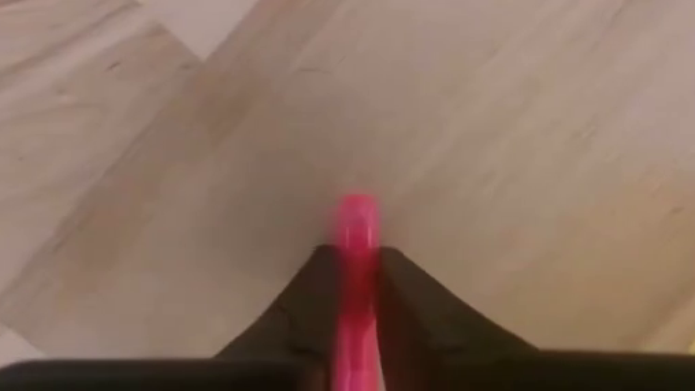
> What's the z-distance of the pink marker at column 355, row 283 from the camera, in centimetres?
Approximately 10.9 centimetres.
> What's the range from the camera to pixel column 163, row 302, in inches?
It's 4.1 inches away.
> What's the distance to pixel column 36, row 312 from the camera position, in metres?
It's 0.099 metres away.
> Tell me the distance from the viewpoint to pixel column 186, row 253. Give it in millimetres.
Close to 104 millimetres.
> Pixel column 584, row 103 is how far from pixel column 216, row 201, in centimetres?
Straight line: 9.6 centimetres.
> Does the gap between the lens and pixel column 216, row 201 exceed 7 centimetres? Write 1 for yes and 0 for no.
1
